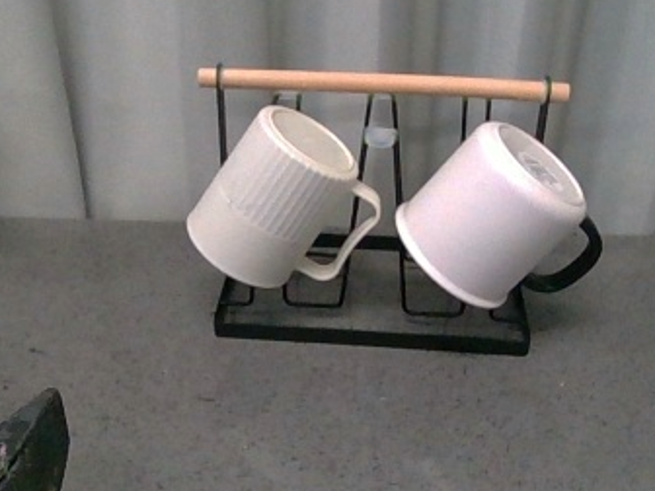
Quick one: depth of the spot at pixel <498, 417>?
49.4 cm
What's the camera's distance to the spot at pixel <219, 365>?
53.4 cm
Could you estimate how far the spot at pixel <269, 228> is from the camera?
48.9 cm
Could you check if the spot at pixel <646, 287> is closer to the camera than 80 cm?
yes
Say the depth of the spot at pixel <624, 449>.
47.4 cm
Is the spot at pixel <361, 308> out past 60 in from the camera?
no
